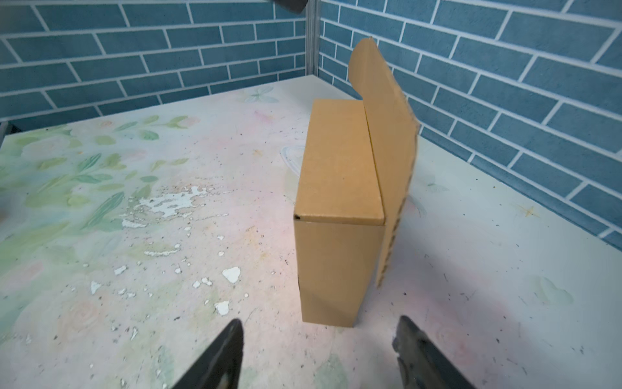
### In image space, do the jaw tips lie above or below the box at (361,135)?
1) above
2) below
2) below

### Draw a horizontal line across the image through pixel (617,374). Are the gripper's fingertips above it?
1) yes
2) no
1) yes

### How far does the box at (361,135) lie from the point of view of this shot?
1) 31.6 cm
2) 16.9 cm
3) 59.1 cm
2) 16.9 cm

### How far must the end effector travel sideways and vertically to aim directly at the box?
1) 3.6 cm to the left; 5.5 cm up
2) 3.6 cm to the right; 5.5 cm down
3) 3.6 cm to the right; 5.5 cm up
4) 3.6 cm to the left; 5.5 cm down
3) 3.6 cm to the right; 5.5 cm up

